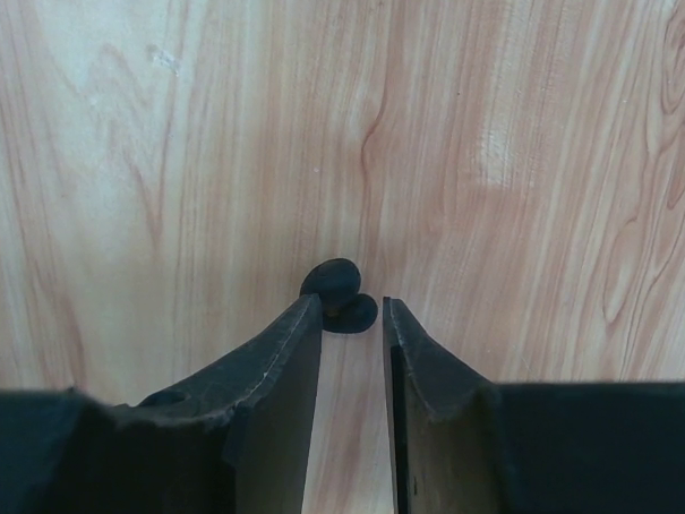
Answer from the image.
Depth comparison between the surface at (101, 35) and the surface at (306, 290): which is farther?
the surface at (306, 290)

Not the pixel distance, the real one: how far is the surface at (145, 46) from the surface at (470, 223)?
113 millimeters

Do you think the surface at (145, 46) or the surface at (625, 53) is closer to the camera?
the surface at (145, 46)

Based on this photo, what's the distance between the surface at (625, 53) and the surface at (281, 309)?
148 millimeters

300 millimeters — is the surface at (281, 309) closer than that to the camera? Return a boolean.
true

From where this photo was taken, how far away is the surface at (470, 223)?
168 millimeters

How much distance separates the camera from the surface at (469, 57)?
151 millimeters

